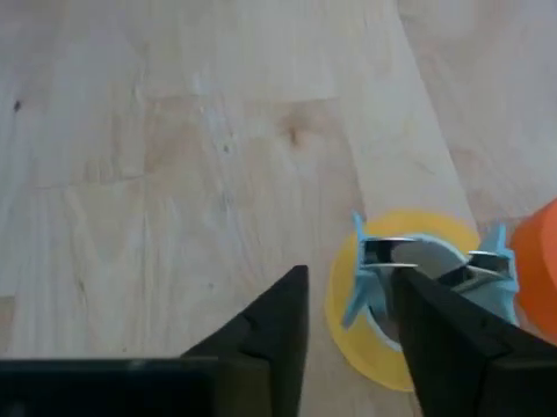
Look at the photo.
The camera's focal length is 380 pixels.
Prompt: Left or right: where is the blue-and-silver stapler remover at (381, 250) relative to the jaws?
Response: right

